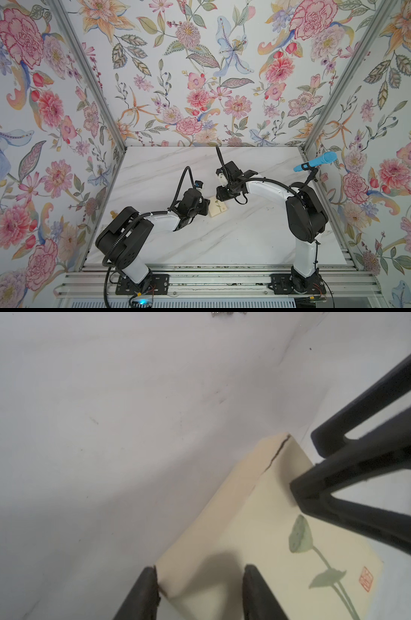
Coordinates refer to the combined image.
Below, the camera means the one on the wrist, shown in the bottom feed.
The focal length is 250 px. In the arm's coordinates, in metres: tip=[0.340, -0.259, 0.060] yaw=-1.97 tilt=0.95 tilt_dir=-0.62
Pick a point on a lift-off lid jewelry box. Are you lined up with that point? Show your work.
Lift-off lid jewelry box: pixel (273, 550)
Where the gripper would land if it went straight down: (201, 581)
Error right in the picture ≈ 0.032 m
Error up in the picture ≈ 0.010 m
Picture right, in the arm's axes = (cos(yaw), sin(yaw)) = (cos(-1.97), sin(-1.97)) = (-0.389, -0.921)
Picture up, in the arm's axes = (-sin(yaw), cos(yaw)) = (0.921, -0.389)
Move = error right * picture right + error up * picture up = 0.032 * (-0.389, -0.921) + 0.010 * (0.921, -0.389) = (-0.003, -0.033) m
Target = tip + move = (0.340, -0.259) + (-0.003, -0.033) = (0.337, -0.292) m
Length of the move = sqrt((-0.003)^2 + (-0.033)^2) = 0.033 m
Lined up (within 0.02 m)? 0.033 >= 0.02, so no
